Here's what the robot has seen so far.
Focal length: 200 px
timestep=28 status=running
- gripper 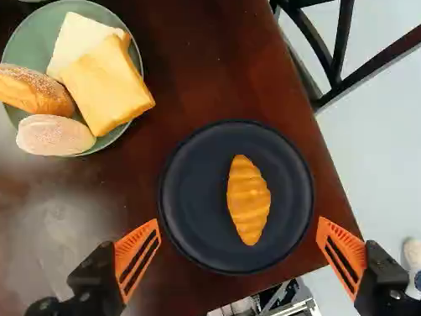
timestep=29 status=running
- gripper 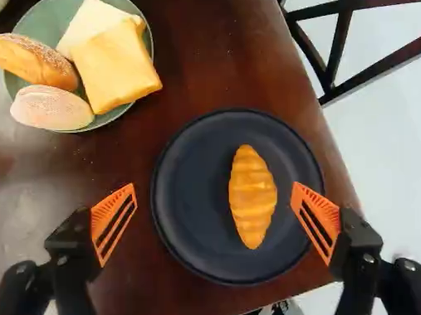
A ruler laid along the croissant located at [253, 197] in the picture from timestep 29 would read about 5.6 inches.
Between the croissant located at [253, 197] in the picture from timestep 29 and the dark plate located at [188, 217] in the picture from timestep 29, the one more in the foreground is the croissant.
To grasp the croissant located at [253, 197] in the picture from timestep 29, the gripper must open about 2.6 inches.
